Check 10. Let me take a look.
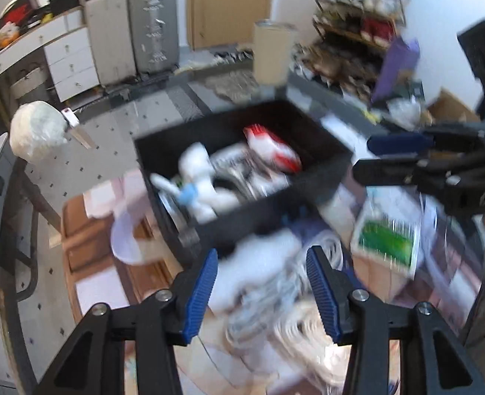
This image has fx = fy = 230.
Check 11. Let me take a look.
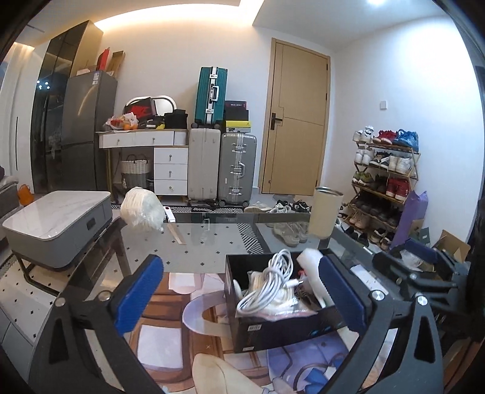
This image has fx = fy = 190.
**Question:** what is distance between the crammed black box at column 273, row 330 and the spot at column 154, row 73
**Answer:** 2.481 m

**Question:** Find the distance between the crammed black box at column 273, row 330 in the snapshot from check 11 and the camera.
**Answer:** 0.157 m

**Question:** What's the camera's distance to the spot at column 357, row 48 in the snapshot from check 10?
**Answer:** 1.233 m

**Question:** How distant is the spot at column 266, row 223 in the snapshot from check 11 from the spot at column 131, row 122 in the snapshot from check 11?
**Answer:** 1.737 m

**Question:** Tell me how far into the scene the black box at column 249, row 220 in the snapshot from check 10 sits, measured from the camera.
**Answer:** 0.170 m

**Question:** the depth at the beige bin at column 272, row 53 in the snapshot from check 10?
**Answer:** 0.351 m

